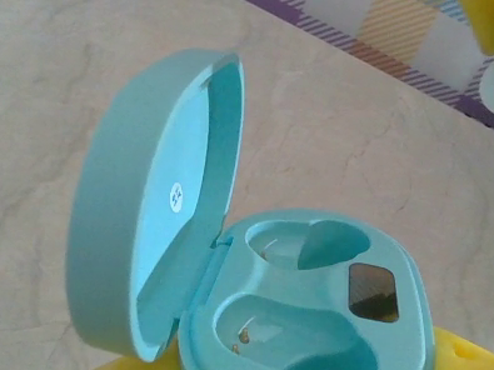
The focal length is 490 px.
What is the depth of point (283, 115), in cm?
50.3
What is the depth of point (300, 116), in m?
0.51
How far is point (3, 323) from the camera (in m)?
0.28
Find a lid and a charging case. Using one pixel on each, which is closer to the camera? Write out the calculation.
Lid: at (133, 253), depth ≈ 5.5 cm
Charging case: at (294, 311), depth ≈ 7.9 cm
Compare the depths: 5.5 < 7.9
Closer: lid
